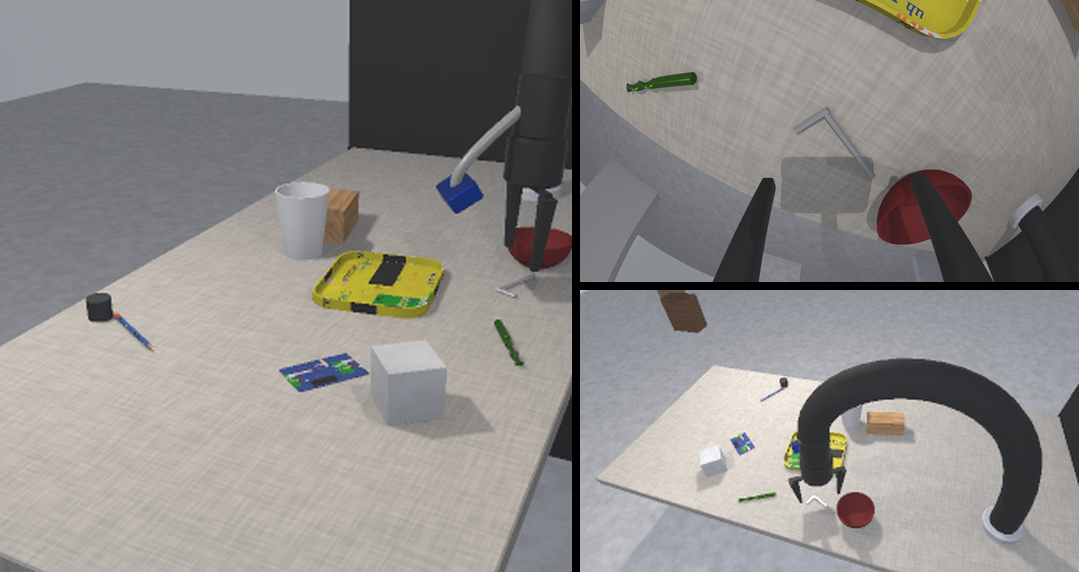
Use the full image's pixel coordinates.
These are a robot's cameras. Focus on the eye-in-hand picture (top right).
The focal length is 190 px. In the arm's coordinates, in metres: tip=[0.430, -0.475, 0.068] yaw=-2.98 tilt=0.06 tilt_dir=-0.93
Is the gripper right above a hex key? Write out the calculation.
Hex key: at (840, 133)
Where the gripper would land: (841, 145)
Offset right in the image ≈ -0.003 m
Offset up in the image ≈ 0.014 m
Image right, in the arm's axes = (cos(yaw), sin(yaw)) = (cos(-2.98), sin(-2.98)) = (-0.987, -0.161)
Image up, in the arm's axes = (-sin(yaw), cos(yaw)) = (0.161, -0.987)
Move = offset right · image right + offset up · image up = -0.003 · (-0.987, -0.161) + 0.014 · (0.161, -0.987) = (0.005, -0.013) m
New position = tip + move = (0.430, -0.475) + (0.005, -0.013) = (0.435, -0.488) m
Length of the move = √(0.005² + (-0.013)²) = 0.014 m
Lined up (within 0.02 m)? 0.014 < 0.02, so yes
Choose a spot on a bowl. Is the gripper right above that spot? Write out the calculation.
Bowl: at (908, 212)
Where the gripper would land: (841, 145)
Offset right in the image ≈ 0.076 m
Offset up in the image ≈ -0.085 m
Image right, in the arm's axes = (cos(yaw), sin(yaw)) = (cos(-2.98), sin(-2.98)) = (-0.987, -0.161)
Image up, in the arm's axes = (-sin(yaw), cos(yaw)) = (0.161, -0.987)
Move = offset right · image right + offset up · image up = 0.076 · (-0.987, -0.161) + (-0.085) · (0.161, -0.987) = (-0.089, 0.072) m
New position = tip + move = (0.430, -0.475) + (-0.089, 0.072) = (0.341, -0.403) m
Length of the move = √((-0.089)² + 0.072²) = 0.114 m
Lined up (within 0.02 m)? 0.114 ≥ 0.02, so no
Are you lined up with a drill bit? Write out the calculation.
Drill bit: at (664, 82)
Where the gripper would land: (841, 145)
Offset right in the image ≈ -0.143 m
Offset up in the image ≈ 0.068 m
Image right, in the arm's axes = (cos(yaw), sin(yaw)) = (cos(-2.98), sin(-2.98)) = (-0.987, -0.161)
Image up, in the arm's axes = (-sin(yaw), cos(yaw)) = (0.161, -0.987)
Move = offset right · image right + offset up · image up = -0.143 · (-0.987, -0.161) + 0.068 · (0.161, -0.987) = (0.152, -0.044) m
New position = tip + move = (0.430, -0.475) + (0.152, -0.044) = (0.582, -0.519) m
Length of the move = √(0.152² + (-0.044)²) = 0.158 m
Lined up (within 0.02 m)? 0.158 ≥ 0.02, so no
